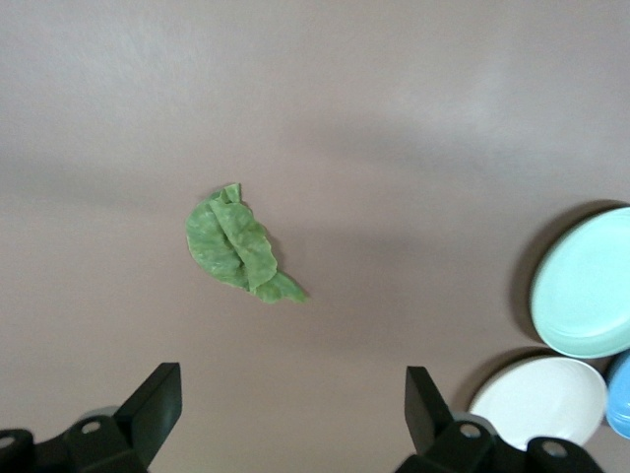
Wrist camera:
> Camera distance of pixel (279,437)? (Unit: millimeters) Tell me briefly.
Depth: 499 mm.
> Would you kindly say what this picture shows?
A crumpled green leaf lies on a plain surface, with a few round dishes at the right and dark gripper fingers along the bottom edge.
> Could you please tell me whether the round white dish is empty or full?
It looks empty.
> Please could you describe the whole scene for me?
The view looks down on a plain, greyish-beige surface with soft shadows and a green leafy piece lying near the middle. At the right edge there are mint-green, white and blue dishes, some only partly in view. Two black gripper fingers reach in from the bottom of the picture.
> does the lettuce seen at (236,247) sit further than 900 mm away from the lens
No.
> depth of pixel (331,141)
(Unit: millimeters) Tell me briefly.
Its depth is about 380 mm.
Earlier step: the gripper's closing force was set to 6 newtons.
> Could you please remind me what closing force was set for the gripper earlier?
The closing force was set to 6 newtons.
